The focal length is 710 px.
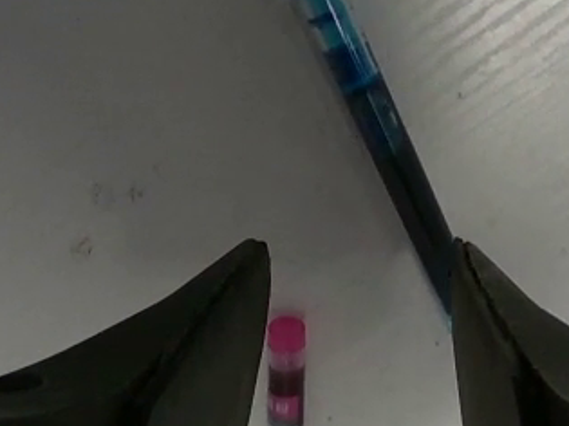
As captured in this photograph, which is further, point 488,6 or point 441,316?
point 441,316

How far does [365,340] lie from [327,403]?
23 millimetres

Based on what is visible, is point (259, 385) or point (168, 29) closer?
point (168, 29)

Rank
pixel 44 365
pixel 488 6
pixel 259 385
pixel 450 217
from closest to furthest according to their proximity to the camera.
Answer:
pixel 44 365, pixel 488 6, pixel 450 217, pixel 259 385

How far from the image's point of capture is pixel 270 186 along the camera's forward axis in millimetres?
168

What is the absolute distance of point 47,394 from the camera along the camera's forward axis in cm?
7.3

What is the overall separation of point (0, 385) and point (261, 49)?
95 millimetres

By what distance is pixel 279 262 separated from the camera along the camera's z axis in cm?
17.7

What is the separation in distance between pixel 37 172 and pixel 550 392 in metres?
0.134

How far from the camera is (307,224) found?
17.2 cm

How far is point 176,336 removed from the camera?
94 mm

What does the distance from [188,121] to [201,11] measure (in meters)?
0.025

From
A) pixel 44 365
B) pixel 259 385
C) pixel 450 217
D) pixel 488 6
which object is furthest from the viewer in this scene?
pixel 259 385

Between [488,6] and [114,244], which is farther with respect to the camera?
[114,244]

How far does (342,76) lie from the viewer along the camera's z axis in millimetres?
150

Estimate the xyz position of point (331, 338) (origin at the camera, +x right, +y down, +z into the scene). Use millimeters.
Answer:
(13, 33, 187)

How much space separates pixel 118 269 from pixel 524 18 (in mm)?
113

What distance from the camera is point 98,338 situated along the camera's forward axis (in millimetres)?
96

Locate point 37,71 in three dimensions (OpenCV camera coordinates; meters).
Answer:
(-0.053, -0.031, 0.160)

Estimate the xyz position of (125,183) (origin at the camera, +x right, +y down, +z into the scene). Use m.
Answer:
(-0.036, -0.007, 0.170)

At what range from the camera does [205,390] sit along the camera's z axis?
103mm

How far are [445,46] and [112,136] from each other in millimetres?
77

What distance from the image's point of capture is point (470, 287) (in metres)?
0.113
